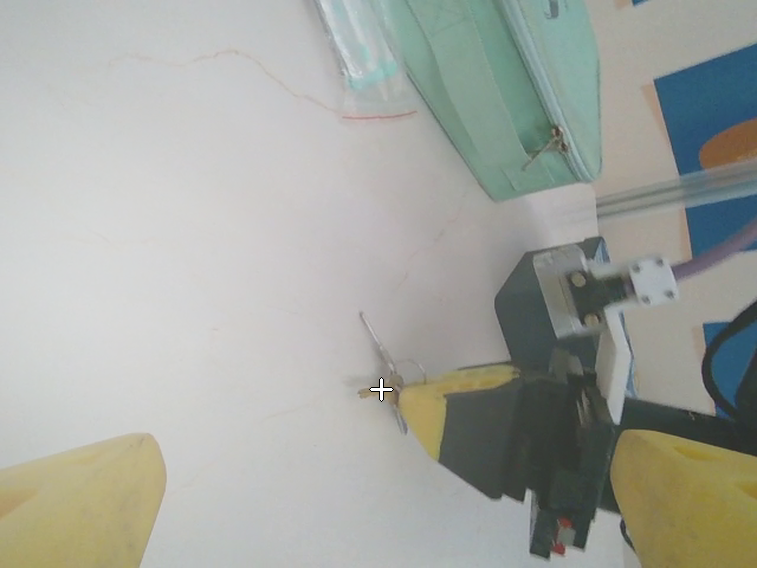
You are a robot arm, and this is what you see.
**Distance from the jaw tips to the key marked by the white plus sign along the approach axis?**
13.8 cm.

